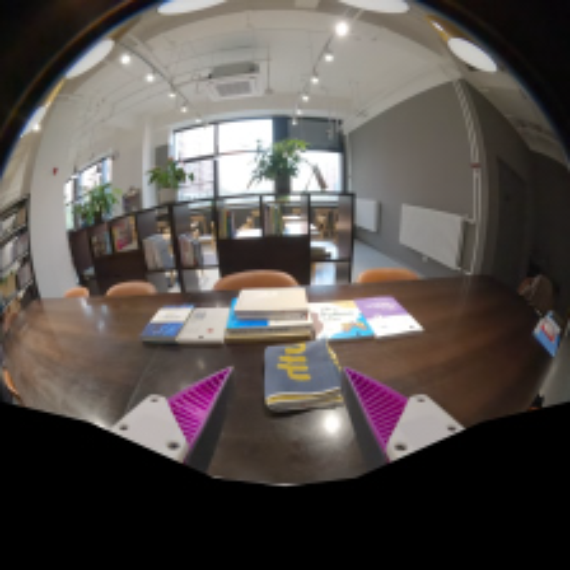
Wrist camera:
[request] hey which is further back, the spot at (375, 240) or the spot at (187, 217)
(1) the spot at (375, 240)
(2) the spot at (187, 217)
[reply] (1)
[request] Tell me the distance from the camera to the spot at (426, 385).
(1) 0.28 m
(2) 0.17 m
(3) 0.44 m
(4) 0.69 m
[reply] (3)
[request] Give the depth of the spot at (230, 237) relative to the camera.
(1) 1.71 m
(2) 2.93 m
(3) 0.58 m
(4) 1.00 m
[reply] (1)
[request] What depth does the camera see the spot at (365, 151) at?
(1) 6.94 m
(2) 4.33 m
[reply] (2)
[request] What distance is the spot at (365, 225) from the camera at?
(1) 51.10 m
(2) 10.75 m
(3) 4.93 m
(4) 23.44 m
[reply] (3)
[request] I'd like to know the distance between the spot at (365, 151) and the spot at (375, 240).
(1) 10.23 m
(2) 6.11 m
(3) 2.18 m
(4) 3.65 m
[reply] (3)
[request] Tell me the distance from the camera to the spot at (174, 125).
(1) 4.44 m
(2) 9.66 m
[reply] (1)
